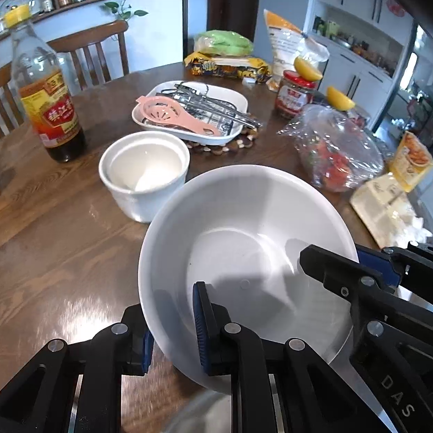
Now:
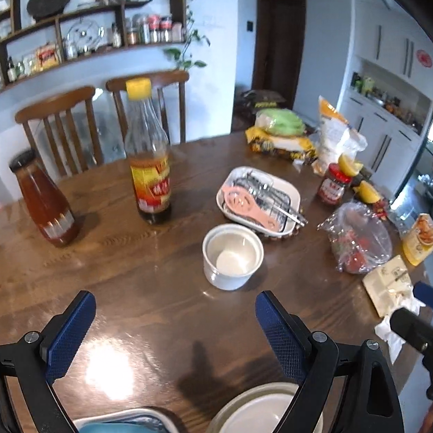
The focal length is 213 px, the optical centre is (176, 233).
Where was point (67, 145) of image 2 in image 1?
[10, 122]
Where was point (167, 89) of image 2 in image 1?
[106, 43]
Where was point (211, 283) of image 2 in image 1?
[127, 215]
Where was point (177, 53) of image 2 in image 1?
[115, 6]
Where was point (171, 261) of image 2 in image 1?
[80, 199]
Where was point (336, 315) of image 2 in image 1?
hidden
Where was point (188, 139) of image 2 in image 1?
hidden
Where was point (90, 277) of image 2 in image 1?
out of view
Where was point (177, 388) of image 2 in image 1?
hidden
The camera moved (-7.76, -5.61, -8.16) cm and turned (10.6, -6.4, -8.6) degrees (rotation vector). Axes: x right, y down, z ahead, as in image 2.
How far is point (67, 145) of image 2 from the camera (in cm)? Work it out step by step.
Match in image 1: (10, 122)
Lens distortion: too large to triangulate
Depth by eye ≈ 97.6 cm
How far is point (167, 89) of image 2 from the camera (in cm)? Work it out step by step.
Match in image 1: (106, 43)
Lens distortion: too large to triangulate
Depth by eye ≈ 101.5 cm
